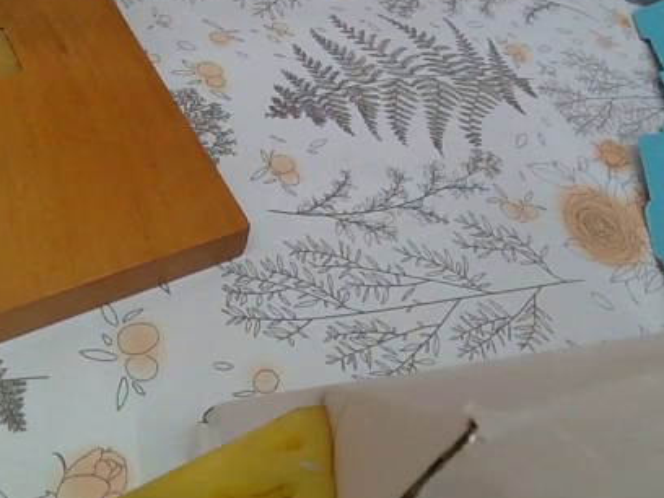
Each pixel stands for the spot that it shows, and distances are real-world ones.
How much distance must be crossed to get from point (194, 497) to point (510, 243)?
226 millimetres

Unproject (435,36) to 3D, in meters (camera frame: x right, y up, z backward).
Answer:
(0.058, 0.118, -0.347)

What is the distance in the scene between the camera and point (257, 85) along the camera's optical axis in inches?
11.24

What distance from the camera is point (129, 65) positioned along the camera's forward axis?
244 millimetres

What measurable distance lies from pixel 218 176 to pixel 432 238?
0.093 meters

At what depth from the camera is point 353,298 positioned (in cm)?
23.6

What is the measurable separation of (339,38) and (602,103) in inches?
6.20

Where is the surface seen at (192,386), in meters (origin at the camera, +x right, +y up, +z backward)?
(-0.044, -0.043, -0.201)

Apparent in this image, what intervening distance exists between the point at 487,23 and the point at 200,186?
23.2 cm

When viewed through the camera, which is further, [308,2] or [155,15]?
[308,2]

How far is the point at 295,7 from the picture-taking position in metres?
0.327

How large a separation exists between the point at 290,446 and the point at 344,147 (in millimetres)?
209

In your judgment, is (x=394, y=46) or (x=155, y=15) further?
(x=394, y=46)

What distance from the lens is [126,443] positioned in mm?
186

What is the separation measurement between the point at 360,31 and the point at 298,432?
0.283 metres

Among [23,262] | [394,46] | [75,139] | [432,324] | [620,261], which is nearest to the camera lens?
[23,262]

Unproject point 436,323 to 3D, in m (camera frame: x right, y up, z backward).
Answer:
(0.040, -0.028, -0.241)

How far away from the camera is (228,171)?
0.253 m

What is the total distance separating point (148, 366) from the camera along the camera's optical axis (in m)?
0.201

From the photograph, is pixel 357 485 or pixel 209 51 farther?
pixel 209 51

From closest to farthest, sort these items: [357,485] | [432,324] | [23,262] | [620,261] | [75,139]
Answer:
1. [357,485]
2. [23,262]
3. [75,139]
4. [432,324]
5. [620,261]

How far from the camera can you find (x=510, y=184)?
0.296 m

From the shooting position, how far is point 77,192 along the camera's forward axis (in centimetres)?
20.7
